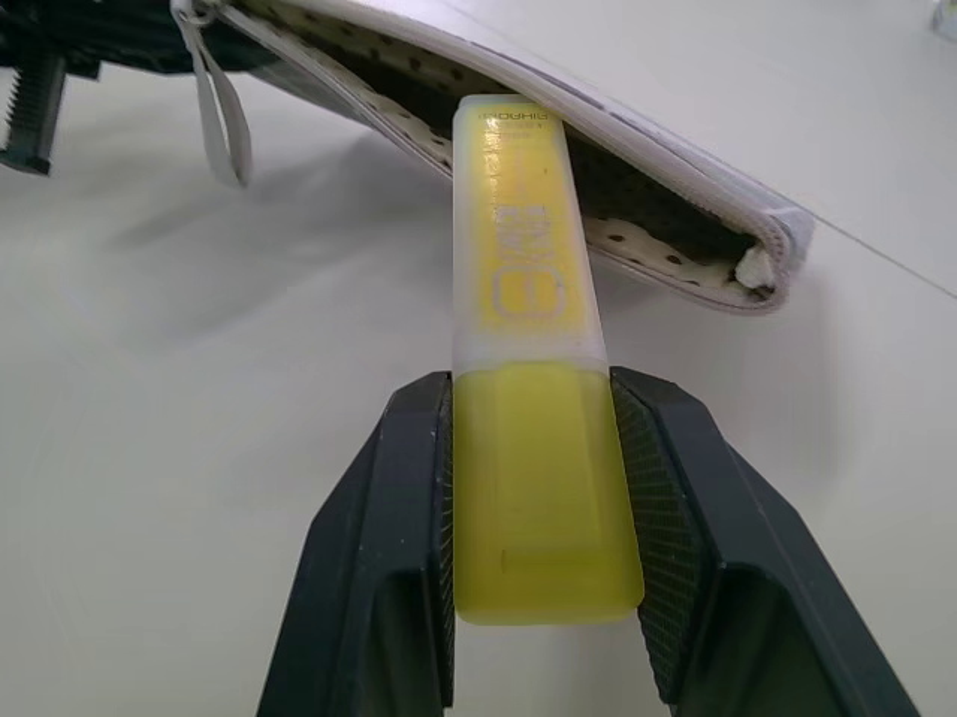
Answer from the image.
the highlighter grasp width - 24 mm
